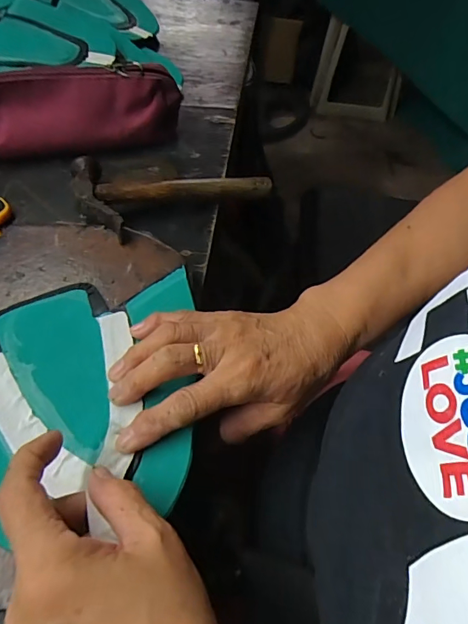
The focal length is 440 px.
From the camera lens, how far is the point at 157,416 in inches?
10.41

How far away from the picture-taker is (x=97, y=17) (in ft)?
1.867

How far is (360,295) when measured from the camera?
12.49 inches

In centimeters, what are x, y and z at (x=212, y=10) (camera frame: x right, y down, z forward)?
(-3.4, -47.6, 66.7)

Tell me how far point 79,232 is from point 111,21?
397 millimetres

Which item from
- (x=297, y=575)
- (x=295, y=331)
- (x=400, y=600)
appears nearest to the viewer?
(x=400, y=600)

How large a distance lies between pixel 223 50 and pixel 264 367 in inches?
20.19

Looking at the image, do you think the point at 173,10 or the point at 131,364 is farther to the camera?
the point at 173,10

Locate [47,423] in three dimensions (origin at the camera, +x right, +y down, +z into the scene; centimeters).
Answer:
(-11.7, 6.9, 27.6)

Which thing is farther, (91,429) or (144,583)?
(91,429)

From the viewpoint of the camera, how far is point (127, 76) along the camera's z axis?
0.426m

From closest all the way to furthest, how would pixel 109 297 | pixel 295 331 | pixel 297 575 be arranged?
pixel 297 575
pixel 295 331
pixel 109 297

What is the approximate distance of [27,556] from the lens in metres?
0.179

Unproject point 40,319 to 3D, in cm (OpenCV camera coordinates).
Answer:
(-14.1, 0.5, 31.7)

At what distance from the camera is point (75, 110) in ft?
1.405

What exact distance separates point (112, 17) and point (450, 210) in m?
0.537

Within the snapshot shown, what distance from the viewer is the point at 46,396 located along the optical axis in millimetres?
287

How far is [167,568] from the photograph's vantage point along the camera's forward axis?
0.635 ft

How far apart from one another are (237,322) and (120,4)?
0.587m

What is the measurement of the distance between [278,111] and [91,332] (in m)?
1.641

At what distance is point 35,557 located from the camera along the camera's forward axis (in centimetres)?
17.8

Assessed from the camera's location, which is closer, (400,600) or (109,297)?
(400,600)

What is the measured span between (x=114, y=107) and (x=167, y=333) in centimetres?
27.9
